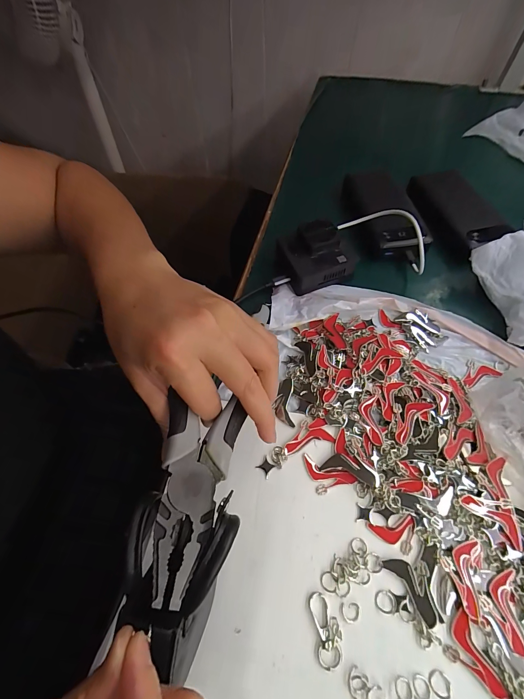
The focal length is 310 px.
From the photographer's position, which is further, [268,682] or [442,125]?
[442,125]

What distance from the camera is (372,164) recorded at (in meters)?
0.760

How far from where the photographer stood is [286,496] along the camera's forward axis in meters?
0.253

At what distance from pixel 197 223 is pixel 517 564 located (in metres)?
0.991

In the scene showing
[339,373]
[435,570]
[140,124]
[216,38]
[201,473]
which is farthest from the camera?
[140,124]

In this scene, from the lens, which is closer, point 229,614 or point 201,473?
point 201,473

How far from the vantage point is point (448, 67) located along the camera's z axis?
0.697m

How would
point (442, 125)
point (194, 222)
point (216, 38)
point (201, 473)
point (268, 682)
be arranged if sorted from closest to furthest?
point (201, 473)
point (268, 682)
point (442, 125)
point (216, 38)
point (194, 222)

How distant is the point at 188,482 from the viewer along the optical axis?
16.8 cm

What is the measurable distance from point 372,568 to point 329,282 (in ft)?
0.905

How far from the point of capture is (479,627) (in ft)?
0.677

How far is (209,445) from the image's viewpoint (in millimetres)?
180

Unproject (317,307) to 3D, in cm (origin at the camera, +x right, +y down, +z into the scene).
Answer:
(6.1, -4.5, 33.3)

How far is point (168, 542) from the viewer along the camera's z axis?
5.96 inches

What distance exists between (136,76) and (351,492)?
131.5 cm

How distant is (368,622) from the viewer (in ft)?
0.696

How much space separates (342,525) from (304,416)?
92 millimetres

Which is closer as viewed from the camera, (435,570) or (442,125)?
(435,570)

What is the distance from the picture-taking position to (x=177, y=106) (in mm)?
975

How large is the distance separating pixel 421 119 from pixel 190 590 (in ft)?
2.858

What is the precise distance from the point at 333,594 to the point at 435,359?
9.05 inches

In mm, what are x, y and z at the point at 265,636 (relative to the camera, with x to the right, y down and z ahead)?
(2, 198, 211)

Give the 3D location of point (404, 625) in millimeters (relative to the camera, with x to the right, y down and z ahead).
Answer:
(98, 190, 210)
